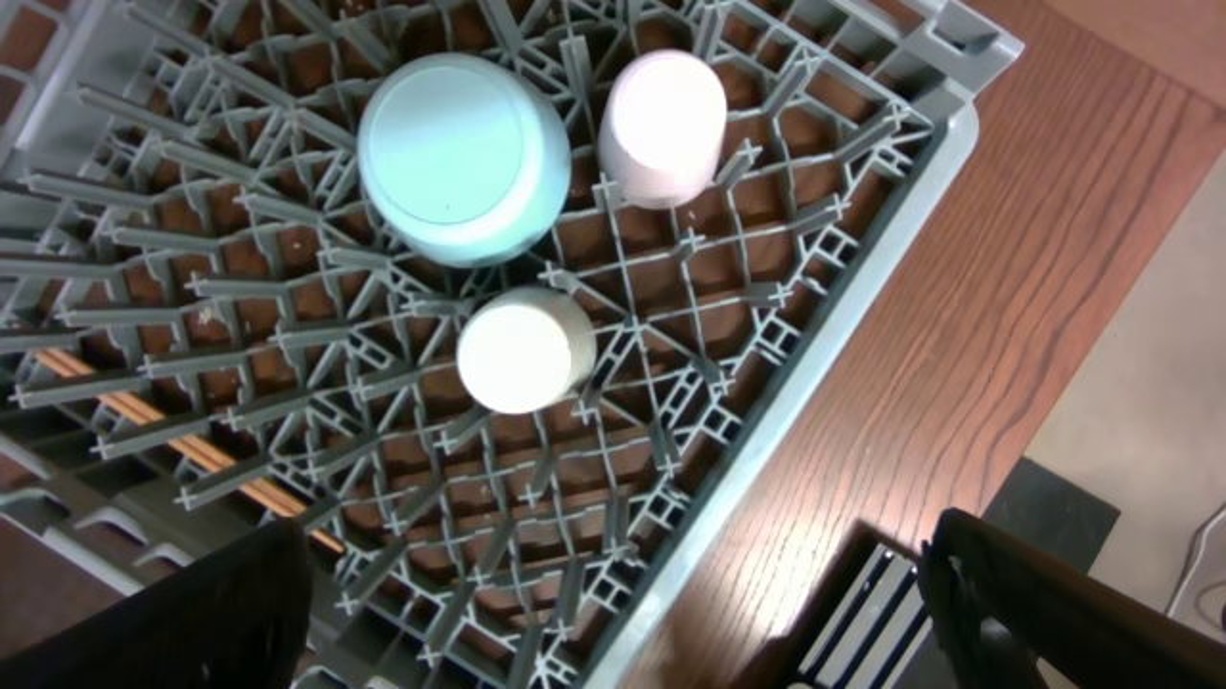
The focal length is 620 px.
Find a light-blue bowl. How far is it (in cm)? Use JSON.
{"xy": [462, 133], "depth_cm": 31.8}
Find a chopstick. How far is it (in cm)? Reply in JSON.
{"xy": [205, 456], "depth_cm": 41.3}
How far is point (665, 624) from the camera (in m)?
0.431
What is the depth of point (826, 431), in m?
0.418
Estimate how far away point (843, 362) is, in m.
0.414
